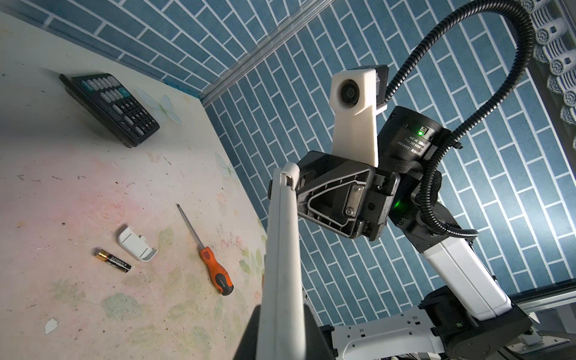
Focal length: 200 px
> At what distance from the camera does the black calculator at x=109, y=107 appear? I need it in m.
Maybe 0.345 m.
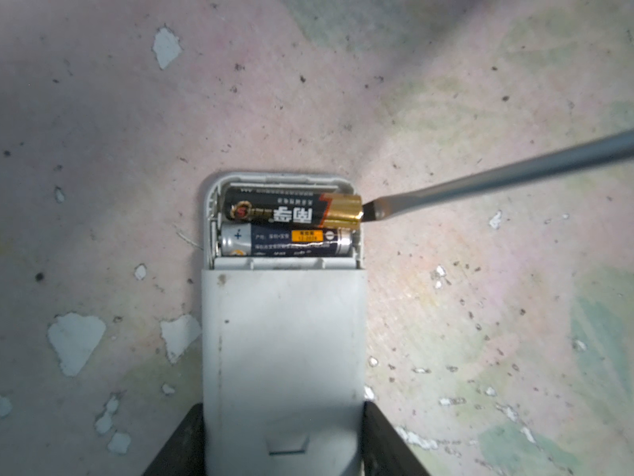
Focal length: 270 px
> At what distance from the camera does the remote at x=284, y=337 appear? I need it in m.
Maybe 0.081 m.
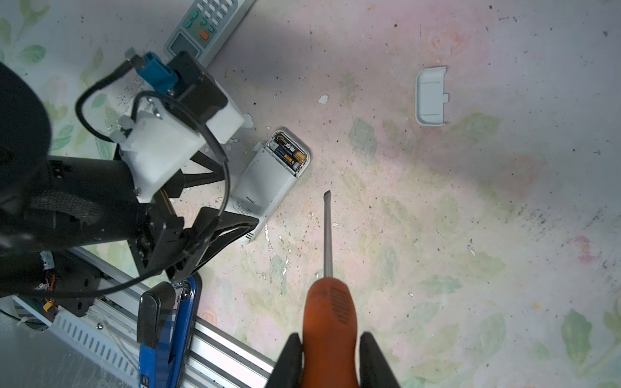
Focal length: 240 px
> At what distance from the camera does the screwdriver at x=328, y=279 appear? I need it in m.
Maybe 0.096 m.
